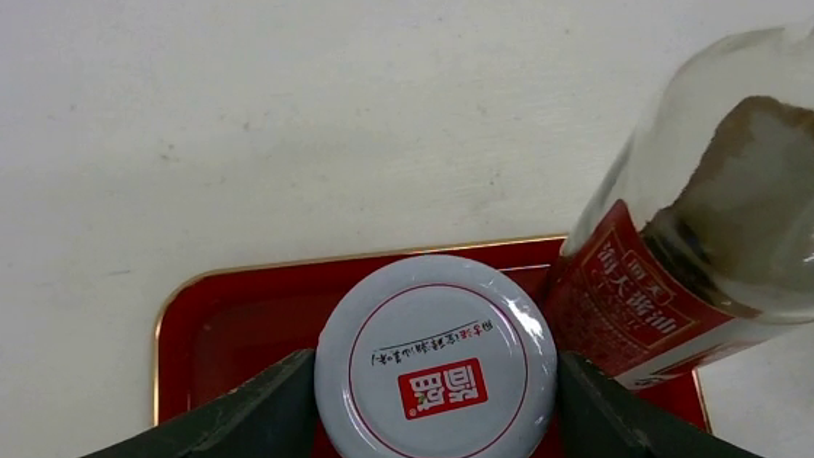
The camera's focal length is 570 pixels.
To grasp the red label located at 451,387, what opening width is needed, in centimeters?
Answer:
1.1 cm, roughly.
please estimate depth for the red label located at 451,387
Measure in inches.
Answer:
The red label located at 451,387 sits about 5.5 in away.
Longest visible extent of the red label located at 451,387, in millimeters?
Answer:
I make the red label located at 451,387 about 21 mm.
